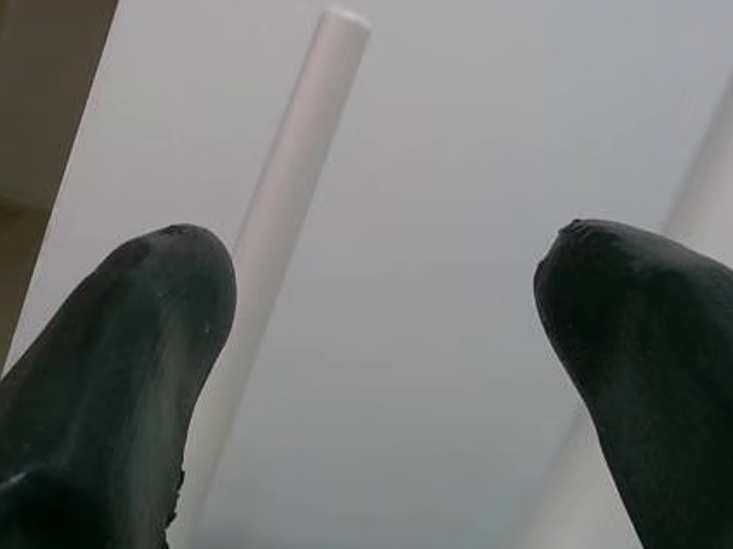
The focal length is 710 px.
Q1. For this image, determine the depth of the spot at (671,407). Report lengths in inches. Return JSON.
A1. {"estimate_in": 2.9}

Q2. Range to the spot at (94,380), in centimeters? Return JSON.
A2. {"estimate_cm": 6.3}

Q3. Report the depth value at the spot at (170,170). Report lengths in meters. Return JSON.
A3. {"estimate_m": 0.449}

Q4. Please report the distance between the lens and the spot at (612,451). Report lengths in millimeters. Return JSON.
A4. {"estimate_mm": 87}

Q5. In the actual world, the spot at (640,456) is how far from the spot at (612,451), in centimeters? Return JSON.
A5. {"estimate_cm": 0.8}

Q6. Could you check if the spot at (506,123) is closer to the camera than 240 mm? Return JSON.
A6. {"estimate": false}

